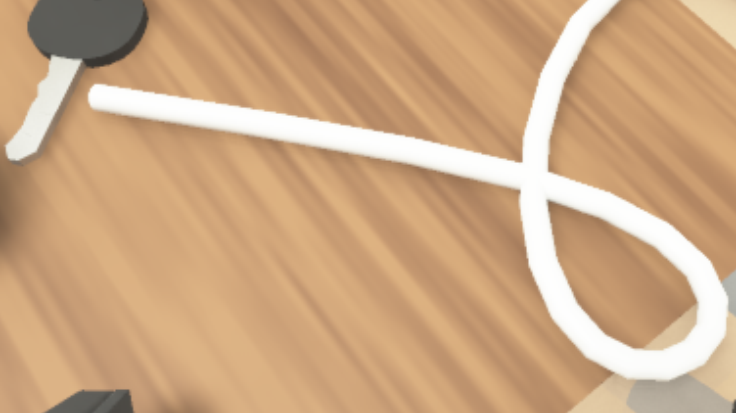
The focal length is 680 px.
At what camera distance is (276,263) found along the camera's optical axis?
6.04 inches

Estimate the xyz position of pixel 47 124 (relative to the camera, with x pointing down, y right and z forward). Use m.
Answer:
(-0.018, -0.072, 0.171)

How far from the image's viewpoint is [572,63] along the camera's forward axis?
17.1 centimetres

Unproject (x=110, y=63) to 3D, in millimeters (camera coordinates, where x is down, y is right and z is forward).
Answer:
(-35, -62, 182)

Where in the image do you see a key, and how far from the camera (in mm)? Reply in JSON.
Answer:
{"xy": [73, 45], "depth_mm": 181}

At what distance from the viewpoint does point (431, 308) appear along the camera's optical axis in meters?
0.146

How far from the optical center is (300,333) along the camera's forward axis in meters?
0.145

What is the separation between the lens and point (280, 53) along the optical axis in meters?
0.182

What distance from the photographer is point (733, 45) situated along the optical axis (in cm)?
17.8

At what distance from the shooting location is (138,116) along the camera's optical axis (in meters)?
0.171

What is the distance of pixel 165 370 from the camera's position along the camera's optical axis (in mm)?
143
